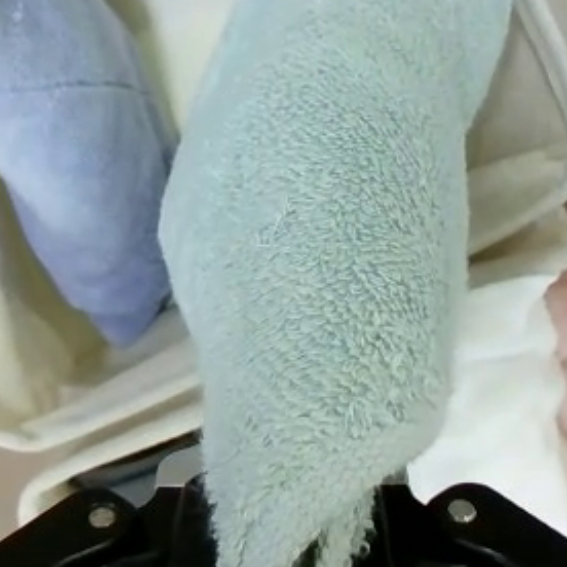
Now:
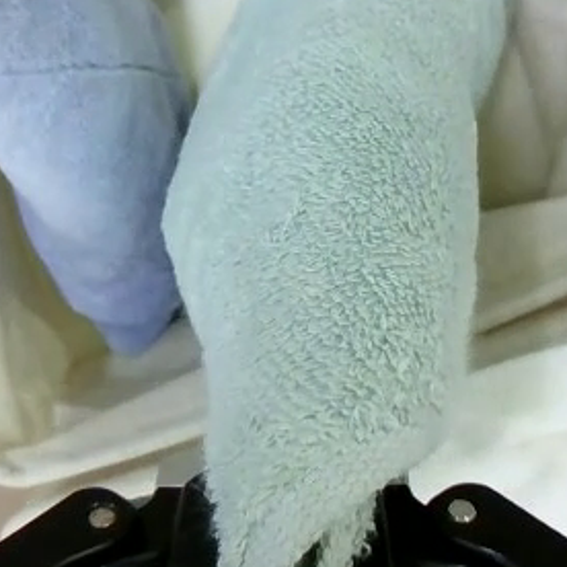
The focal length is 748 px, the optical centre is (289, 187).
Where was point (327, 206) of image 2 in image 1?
moved
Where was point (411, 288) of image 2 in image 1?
moved
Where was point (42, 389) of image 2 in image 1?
[47, 376]
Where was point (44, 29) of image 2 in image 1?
[41, 53]
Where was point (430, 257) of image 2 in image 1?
moved
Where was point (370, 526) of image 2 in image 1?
on the gripper
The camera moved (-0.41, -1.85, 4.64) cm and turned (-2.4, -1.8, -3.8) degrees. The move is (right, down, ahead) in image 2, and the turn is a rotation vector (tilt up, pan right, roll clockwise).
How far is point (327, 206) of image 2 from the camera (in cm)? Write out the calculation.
Match in image 1: it moved, so can't triangulate
Estimated depth: about 11.0 cm
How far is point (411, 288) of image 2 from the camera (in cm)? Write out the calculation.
Match in image 1: it moved, so can't triangulate
Estimated depth: about 10.3 cm
